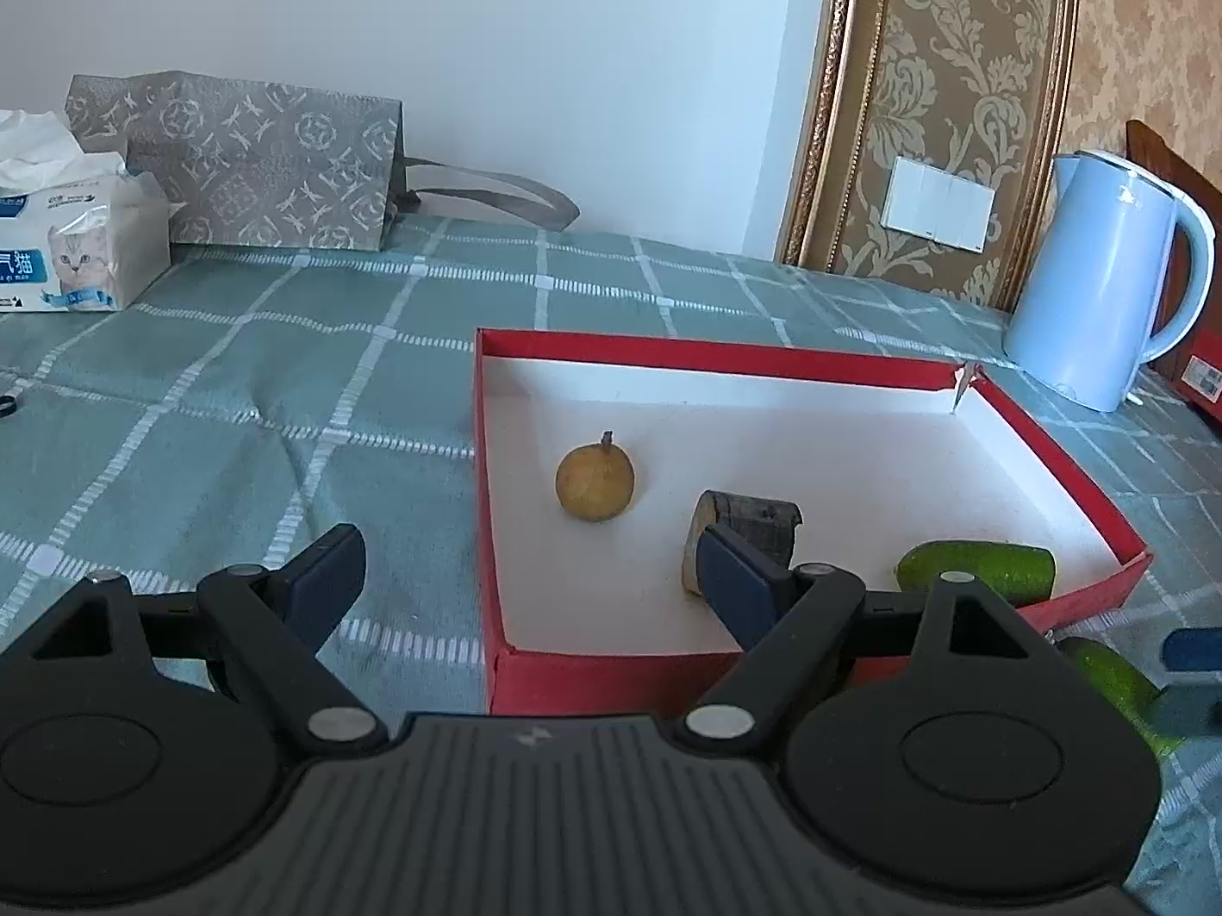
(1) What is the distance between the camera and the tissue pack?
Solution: 0.314 metres
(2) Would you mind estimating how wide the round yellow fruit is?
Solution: 0.031 metres
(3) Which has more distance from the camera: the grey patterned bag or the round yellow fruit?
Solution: the grey patterned bag
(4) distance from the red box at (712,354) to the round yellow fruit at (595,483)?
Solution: 0.131 metres
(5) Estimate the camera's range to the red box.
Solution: 0.330 metres
